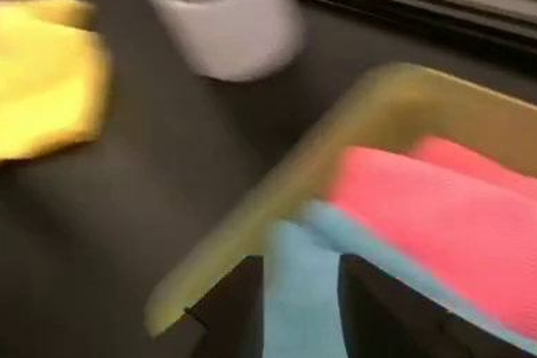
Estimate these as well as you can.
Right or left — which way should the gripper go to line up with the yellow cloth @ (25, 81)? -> left
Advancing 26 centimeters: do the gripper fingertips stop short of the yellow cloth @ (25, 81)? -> yep
